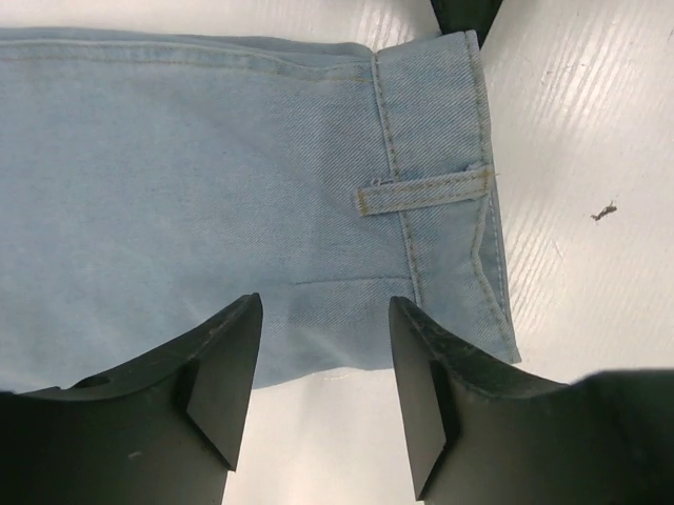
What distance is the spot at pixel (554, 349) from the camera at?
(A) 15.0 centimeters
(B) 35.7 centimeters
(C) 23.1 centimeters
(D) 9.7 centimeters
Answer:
C
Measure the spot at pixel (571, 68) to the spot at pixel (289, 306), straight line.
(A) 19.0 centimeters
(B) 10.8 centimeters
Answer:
A
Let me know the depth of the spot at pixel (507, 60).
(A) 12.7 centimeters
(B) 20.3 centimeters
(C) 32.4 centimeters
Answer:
B
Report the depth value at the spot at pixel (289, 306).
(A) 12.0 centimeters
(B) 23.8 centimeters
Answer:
B
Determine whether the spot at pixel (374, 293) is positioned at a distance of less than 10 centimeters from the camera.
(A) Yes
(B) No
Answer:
B
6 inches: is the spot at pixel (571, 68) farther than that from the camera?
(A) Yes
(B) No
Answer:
A
